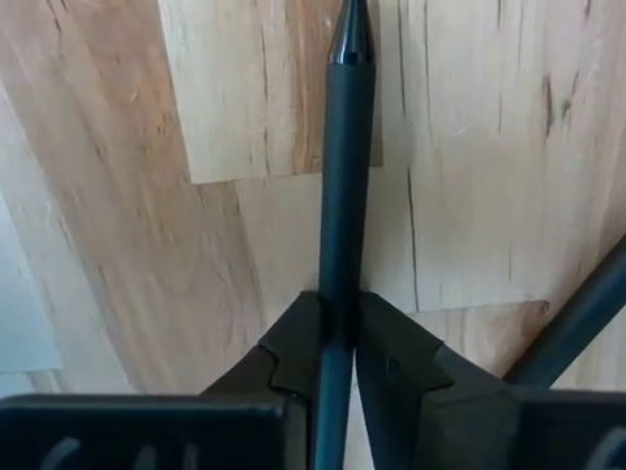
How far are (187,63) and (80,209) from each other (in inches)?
1.63

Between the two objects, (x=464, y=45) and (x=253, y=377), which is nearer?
(x=253, y=377)

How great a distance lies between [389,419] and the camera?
0.078 meters

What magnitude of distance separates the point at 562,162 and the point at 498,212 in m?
0.018

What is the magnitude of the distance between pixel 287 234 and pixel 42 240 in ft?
0.190

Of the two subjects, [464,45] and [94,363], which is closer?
[464,45]

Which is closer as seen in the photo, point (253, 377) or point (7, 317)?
point (253, 377)

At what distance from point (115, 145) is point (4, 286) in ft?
0.155

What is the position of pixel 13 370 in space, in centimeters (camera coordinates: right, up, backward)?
(-8.0, -3.6, -11.0)

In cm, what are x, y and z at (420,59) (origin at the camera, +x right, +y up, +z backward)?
(2.2, 3.6, -8.8)

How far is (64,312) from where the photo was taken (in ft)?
0.343

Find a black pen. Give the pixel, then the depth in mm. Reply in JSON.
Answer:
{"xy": [342, 196], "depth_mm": 92}

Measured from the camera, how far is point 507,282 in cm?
10.9

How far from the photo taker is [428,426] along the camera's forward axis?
6.2cm

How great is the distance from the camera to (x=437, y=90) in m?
0.091

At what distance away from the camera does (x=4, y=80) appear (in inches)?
3.34

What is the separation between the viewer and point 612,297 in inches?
4.13

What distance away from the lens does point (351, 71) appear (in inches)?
3.29
